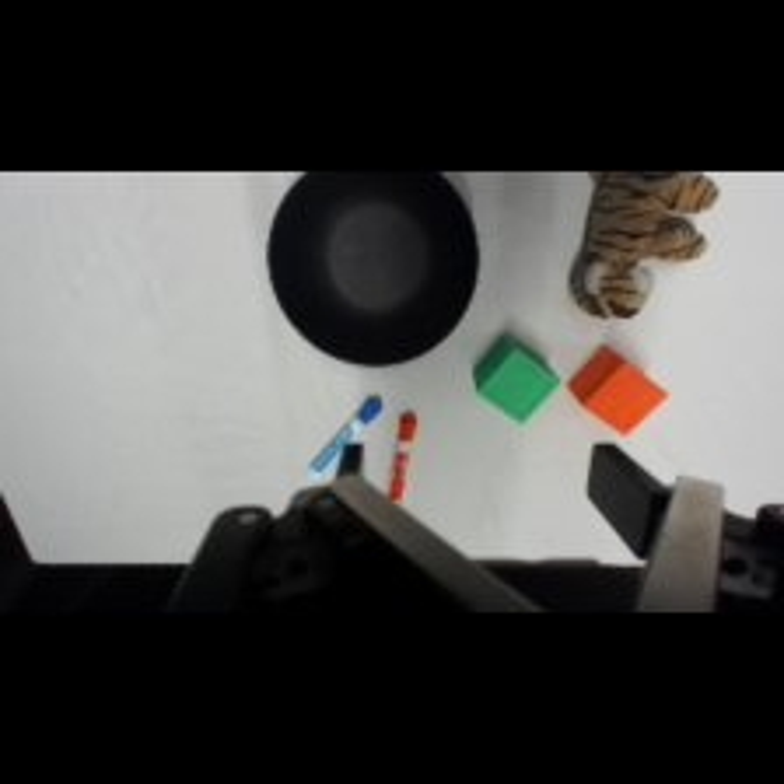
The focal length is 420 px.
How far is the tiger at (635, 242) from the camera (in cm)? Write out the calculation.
Physical span: about 9.1 cm
Edges: (587, 232), (696, 256)
Apparent span = sqrt((696 - 587)^2 + (256 - 232)^2) = 112 px
Depth = focal length * physical span / apparent span = 420 * 9.1 / 112 = 34.1 cm
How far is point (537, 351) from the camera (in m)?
0.430
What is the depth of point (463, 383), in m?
0.447
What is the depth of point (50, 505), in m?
0.547
